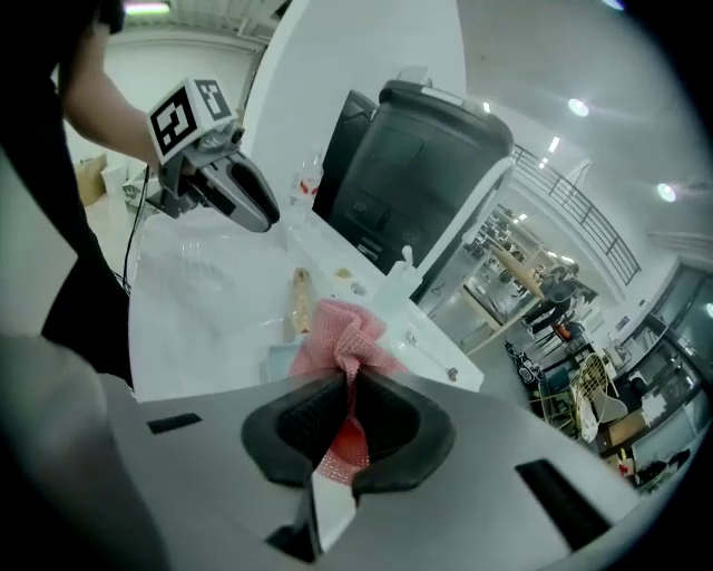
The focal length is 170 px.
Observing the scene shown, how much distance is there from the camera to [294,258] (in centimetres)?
45.1

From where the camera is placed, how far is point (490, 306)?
2.791 ft

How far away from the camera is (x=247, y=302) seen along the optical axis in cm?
36.1

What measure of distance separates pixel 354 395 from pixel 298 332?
0.269 metres

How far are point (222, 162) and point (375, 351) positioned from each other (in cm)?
25.4

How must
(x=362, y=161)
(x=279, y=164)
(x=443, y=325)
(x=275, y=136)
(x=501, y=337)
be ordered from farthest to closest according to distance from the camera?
(x=501, y=337) > (x=443, y=325) > (x=362, y=161) > (x=279, y=164) > (x=275, y=136)

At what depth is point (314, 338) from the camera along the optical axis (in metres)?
0.111

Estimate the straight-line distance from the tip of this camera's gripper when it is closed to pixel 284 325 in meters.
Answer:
0.328

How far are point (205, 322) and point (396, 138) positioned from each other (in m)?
0.783

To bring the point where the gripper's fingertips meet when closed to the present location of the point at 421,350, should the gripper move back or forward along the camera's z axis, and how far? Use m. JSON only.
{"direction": "forward", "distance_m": 0.206}

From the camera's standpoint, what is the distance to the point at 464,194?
0.450 metres

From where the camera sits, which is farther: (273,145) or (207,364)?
(273,145)

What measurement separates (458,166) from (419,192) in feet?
0.504

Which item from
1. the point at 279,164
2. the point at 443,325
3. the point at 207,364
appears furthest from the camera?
the point at 443,325

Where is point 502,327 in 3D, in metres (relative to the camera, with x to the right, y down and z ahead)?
(0.828, 0.256, 0.747)

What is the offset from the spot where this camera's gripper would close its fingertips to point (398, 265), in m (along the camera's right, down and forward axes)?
(0.082, -0.081, 0.180)

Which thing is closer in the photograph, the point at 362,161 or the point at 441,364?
the point at 441,364

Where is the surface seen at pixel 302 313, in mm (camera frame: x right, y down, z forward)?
(-115, 70, 351)

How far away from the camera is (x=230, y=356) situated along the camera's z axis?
0.283 meters

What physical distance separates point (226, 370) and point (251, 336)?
0.091 meters

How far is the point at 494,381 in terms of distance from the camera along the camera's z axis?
1008mm

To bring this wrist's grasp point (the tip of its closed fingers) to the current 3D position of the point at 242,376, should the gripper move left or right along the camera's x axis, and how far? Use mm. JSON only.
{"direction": "left", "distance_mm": 217}

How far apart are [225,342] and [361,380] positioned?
1.152ft

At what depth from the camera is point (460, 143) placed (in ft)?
1.266

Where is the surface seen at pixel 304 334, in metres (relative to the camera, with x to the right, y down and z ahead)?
(-0.108, 0.111, 0.340)

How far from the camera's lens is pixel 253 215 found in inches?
6.69

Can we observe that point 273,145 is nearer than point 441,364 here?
No
